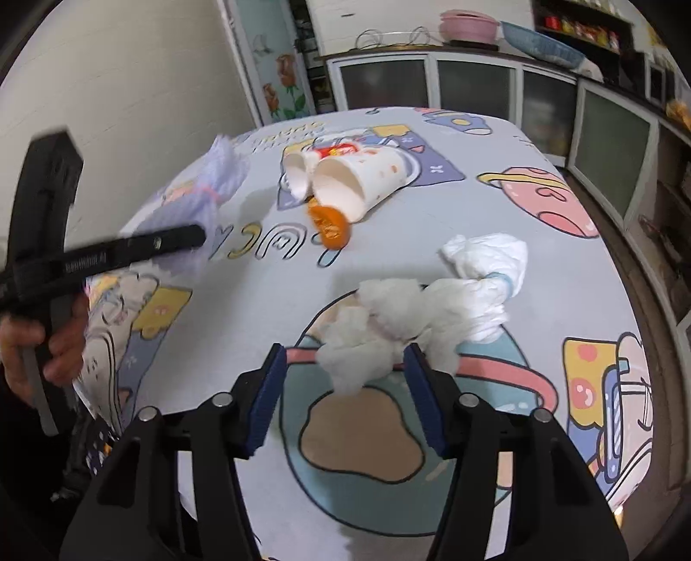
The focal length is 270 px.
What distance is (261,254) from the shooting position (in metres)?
0.26

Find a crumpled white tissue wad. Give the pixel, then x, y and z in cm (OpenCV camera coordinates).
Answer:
[432, 302], at (5.3, 1.3, 15.6)

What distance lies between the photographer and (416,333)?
151 mm

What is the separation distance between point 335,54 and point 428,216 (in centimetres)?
125.9

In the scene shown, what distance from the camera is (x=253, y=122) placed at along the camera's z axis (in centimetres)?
182.5

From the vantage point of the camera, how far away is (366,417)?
138 mm

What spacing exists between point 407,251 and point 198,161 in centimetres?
63.1

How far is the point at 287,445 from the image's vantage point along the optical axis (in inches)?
5.21

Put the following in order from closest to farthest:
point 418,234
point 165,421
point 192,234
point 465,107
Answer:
point 165,421 → point 192,234 → point 418,234 → point 465,107

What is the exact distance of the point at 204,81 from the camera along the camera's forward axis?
1191mm

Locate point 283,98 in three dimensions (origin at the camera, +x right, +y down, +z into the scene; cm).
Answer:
(-54.9, -163.3, 191.2)

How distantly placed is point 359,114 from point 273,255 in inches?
18.81

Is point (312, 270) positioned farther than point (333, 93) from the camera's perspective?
No

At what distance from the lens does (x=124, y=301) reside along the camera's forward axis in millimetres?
254

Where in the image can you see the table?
(403, 507)

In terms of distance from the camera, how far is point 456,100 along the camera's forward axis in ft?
3.40

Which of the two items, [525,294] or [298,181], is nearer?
[525,294]

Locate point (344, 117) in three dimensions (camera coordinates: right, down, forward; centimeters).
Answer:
(-0.1, -38.6, 54.1)

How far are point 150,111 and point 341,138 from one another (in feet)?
4.08
